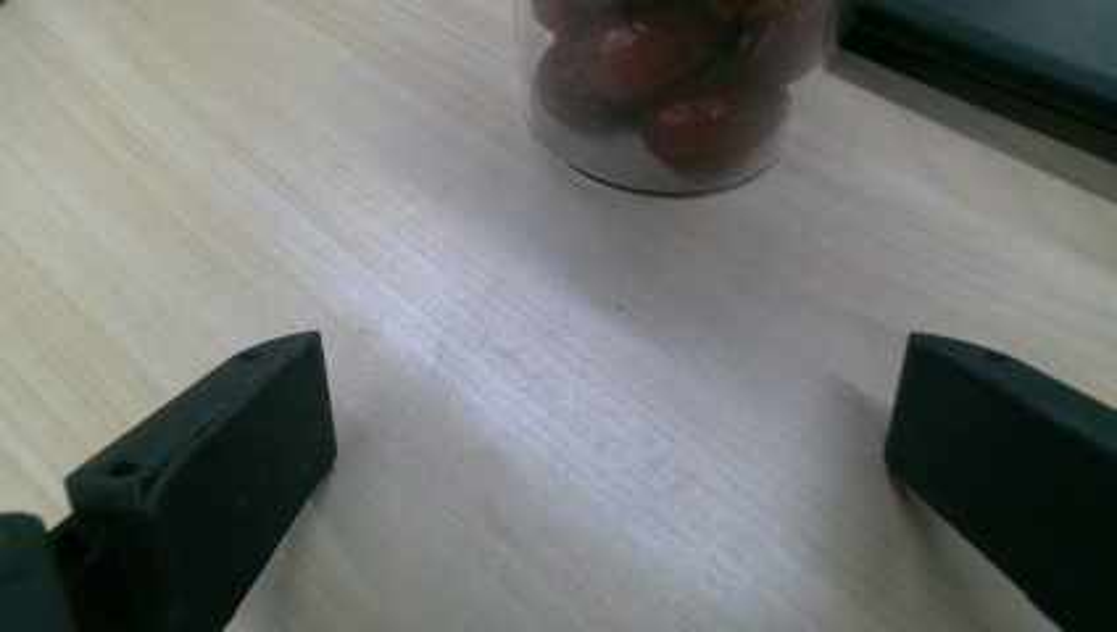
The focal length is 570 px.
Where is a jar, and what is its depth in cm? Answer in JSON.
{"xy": [665, 82], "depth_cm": 9.9}
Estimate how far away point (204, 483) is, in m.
0.057
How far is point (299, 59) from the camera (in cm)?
14.1
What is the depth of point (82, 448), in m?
0.097
